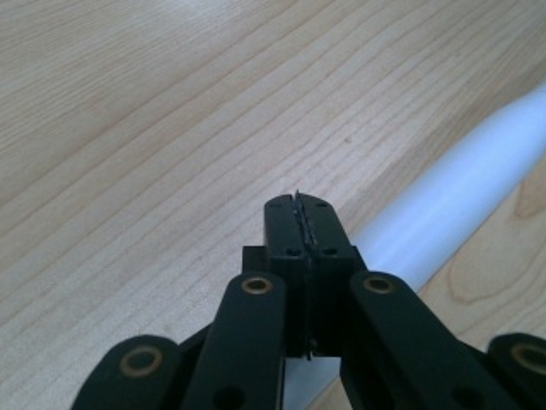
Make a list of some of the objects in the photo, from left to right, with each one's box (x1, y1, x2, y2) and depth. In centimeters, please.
black plastic part: [72, 335, 181, 410], 6.6 cm
black plastic part: [181, 273, 287, 410], 6.6 cm
black plastic part: [341, 272, 519, 410], 6.4 cm

